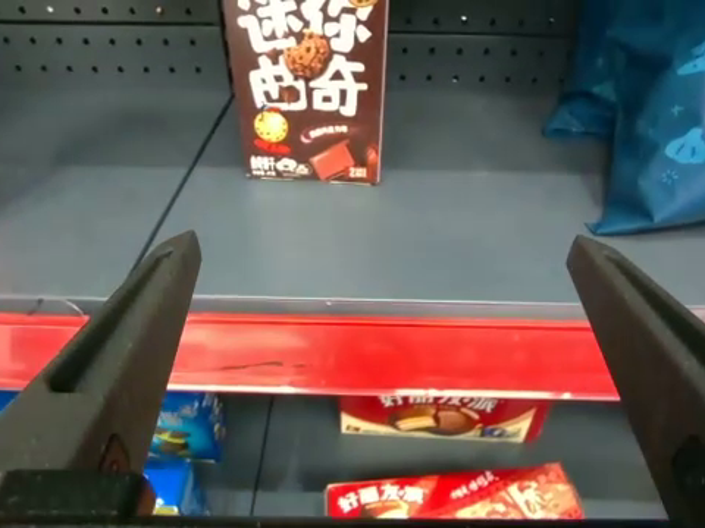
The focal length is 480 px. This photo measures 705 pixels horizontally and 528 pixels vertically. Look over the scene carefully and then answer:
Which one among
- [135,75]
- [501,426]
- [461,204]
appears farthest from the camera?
[501,426]

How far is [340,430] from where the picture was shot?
636mm

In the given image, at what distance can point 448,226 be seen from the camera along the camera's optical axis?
0.289m

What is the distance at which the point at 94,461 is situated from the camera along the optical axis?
70 millimetres

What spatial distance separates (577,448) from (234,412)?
0.453 m

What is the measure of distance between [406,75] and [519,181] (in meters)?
0.176

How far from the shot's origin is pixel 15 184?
319mm

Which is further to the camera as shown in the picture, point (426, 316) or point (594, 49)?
point (594, 49)

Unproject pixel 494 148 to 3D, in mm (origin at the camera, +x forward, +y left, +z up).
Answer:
(370, -108, 89)

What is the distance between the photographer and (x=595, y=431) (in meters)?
0.641

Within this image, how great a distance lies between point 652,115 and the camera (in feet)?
0.891

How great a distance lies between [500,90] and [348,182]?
0.737 feet

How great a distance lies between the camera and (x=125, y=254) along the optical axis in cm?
26.5

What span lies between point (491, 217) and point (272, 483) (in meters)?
0.453

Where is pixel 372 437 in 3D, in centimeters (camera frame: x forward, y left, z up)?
(63.1, -2.5, -22.6)

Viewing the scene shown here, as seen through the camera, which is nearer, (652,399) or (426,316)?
(652,399)

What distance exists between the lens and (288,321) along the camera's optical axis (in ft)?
0.765

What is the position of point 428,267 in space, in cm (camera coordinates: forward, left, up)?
(25.9, -4.0, -0.2)

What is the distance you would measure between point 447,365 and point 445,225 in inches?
3.54

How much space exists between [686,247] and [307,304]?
0.217 metres

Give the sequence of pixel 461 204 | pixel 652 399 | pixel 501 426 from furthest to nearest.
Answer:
1. pixel 501 426
2. pixel 461 204
3. pixel 652 399

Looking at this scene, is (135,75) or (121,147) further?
(135,75)

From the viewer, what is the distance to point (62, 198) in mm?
306
